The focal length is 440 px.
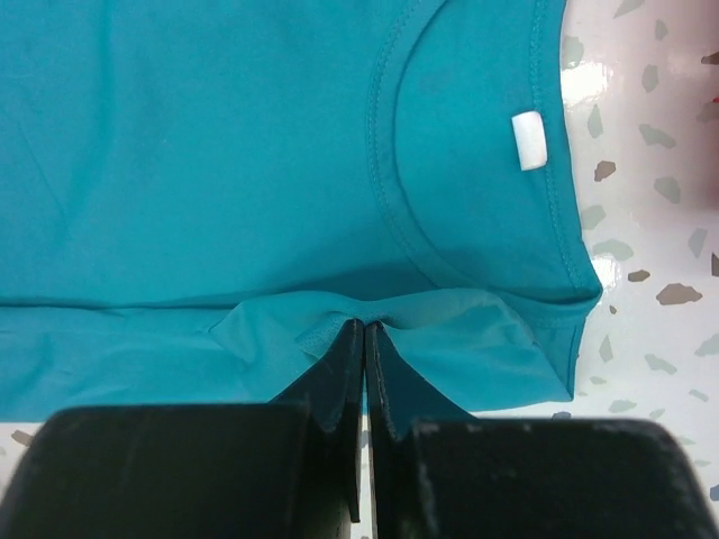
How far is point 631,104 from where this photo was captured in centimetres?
20.5

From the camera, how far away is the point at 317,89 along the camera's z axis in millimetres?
223

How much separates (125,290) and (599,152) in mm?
278

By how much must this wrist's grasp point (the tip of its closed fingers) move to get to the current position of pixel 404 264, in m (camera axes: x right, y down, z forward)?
(0.021, -0.024, 0.092)

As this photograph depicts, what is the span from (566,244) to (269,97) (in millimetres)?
170

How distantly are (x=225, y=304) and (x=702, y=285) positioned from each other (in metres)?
0.260

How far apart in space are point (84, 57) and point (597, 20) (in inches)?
10.22

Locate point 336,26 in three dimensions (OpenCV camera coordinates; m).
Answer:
(-0.016, -0.122, 0.214)

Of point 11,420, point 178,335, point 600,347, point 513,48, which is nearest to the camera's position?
point 513,48

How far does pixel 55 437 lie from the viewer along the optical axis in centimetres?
3.2

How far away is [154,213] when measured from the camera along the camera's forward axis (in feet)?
0.836

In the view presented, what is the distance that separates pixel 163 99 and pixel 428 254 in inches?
6.49

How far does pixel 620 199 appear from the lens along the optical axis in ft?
0.711

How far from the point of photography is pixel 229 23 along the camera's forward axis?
0.720 ft

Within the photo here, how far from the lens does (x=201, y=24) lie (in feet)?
0.726

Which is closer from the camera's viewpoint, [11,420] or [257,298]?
[257,298]

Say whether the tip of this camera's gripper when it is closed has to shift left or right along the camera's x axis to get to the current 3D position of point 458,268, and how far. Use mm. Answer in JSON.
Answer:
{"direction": "right", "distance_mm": 50}

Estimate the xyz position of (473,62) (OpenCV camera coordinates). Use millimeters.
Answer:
(50, -102, 210)

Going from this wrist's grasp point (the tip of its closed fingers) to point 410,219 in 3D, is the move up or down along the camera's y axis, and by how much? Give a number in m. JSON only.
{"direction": "up", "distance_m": 0.048}

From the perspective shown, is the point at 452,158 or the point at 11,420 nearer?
the point at 452,158

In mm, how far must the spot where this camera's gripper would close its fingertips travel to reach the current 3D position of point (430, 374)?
101

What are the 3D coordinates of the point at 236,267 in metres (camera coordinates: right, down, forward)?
(-0.076, -0.005, 0.256)

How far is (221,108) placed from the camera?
232mm

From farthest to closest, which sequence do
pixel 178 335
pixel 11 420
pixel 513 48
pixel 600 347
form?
pixel 11 420, pixel 178 335, pixel 600 347, pixel 513 48

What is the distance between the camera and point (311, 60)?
21.9 centimetres

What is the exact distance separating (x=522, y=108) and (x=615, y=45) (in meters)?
0.047

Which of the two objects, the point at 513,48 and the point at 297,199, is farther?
the point at 297,199
